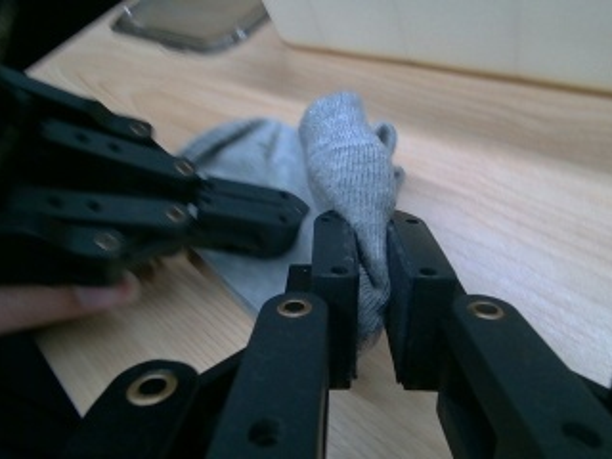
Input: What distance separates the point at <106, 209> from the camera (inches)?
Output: Roughly 5.1 inches.
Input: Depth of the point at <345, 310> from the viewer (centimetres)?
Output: About 7.7 centimetres.
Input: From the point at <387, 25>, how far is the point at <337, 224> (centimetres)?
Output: Roughly 15.2 centimetres.
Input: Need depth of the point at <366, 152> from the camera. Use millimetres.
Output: The depth is 93 millimetres.
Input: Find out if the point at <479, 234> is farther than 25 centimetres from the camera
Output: No.
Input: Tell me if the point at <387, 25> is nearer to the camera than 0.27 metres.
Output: Yes.
